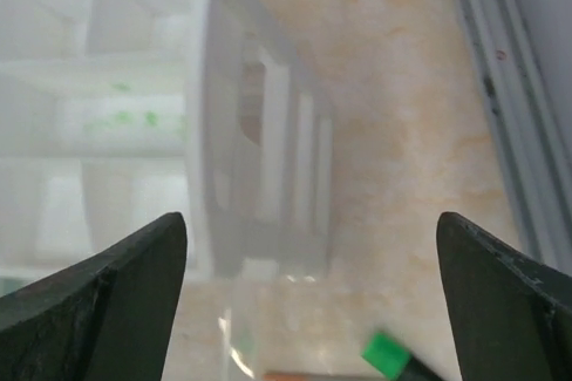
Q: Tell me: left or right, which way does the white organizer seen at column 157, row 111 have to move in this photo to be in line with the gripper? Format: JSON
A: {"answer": "right"}
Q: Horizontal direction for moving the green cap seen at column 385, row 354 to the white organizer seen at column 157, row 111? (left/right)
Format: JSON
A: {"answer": "left"}
